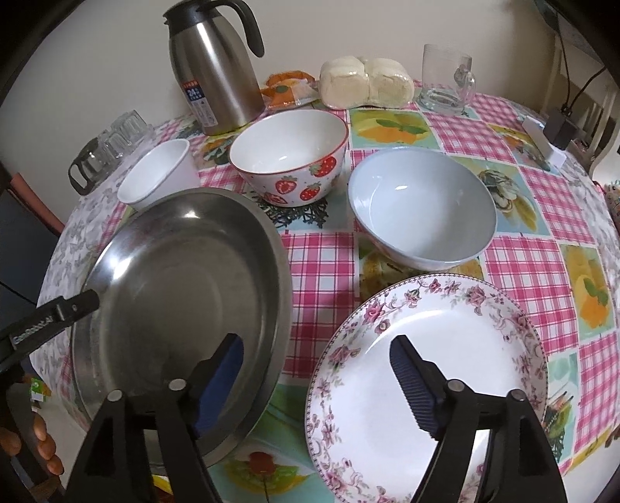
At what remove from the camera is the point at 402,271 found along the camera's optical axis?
185 mm

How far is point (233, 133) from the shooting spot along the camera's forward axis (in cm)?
33.2

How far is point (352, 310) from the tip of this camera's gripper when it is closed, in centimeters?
5.7

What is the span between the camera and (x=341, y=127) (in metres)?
0.193

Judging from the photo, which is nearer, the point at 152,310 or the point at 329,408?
the point at 329,408

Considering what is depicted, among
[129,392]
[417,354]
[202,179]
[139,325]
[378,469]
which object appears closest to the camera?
[417,354]

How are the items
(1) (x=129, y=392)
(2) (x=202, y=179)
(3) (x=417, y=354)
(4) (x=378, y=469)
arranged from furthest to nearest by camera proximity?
(2) (x=202, y=179) → (1) (x=129, y=392) → (4) (x=378, y=469) → (3) (x=417, y=354)

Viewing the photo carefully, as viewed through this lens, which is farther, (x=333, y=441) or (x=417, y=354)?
(x=333, y=441)

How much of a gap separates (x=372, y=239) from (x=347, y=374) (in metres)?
0.090

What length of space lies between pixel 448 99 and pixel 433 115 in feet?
0.163

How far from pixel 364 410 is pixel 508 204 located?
25.9 centimetres

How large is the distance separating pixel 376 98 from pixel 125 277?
15.98 inches

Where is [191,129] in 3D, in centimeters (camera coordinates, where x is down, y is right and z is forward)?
(-29.7, -25.4, 38.0)

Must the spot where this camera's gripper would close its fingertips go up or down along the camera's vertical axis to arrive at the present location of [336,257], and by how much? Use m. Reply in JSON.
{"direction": "up", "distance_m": 0.049}

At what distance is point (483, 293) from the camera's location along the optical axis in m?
0.141

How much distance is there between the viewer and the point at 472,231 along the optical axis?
0.151 meters

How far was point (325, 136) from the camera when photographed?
0.221 meters

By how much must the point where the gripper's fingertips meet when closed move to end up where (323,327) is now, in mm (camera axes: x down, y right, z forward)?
(5, 6, 47)

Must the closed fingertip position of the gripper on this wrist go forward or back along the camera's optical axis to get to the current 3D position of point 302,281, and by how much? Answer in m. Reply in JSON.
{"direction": "forward", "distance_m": 0.066}

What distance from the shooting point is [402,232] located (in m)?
0.187

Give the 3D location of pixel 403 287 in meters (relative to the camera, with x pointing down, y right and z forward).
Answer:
(0.010, 0.059, 0.150)

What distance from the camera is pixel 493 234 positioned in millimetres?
126

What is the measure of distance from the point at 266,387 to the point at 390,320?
9.5 cm

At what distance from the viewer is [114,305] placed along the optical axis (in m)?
0.176

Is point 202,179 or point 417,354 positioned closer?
point 417,354

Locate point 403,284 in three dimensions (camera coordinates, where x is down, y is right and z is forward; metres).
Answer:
(0.008, 0.059, 0.149)

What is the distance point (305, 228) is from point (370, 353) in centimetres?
12.5
